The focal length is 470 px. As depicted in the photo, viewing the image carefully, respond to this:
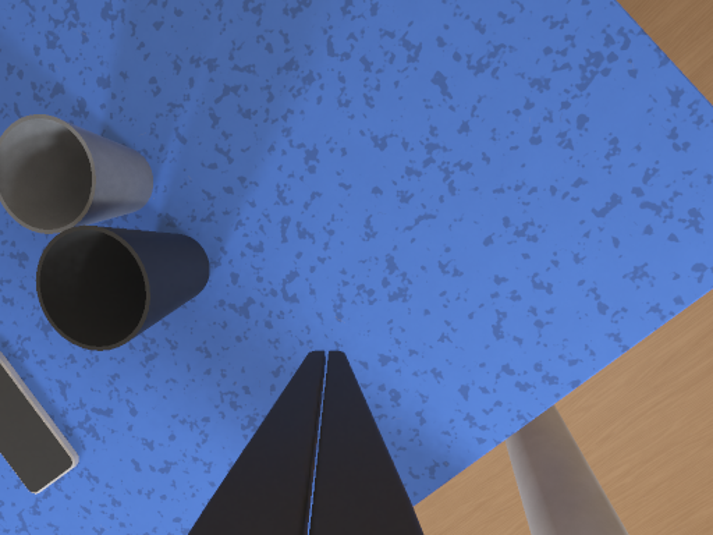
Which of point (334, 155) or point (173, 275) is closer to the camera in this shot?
point (173, 275)

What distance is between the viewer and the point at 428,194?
0.383 m

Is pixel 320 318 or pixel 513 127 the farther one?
pixel 320 318

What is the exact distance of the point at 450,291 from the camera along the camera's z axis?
0.391m

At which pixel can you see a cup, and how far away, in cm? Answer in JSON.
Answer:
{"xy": [63, 176], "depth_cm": 39.8}

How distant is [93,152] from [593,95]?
0.367m

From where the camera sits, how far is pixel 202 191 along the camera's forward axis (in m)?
0.415

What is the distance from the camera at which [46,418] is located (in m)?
0.470

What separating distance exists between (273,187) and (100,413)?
0.932 ft

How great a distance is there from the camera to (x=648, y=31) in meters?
0.913

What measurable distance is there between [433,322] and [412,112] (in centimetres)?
17.2

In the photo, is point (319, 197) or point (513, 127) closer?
point (513, 127)

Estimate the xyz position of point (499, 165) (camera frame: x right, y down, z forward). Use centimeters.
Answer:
(11.2, -8.0, 37.1)

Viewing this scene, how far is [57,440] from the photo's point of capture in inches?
18.41

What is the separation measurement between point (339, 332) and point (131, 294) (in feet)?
0.588

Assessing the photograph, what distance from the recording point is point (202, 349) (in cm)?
43.6

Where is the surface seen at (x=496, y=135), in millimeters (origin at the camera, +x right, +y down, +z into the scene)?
(109, -102, 368)

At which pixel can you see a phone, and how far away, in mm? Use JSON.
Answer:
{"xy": [31, 435], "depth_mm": 472}

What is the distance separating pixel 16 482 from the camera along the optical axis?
494 millimetres
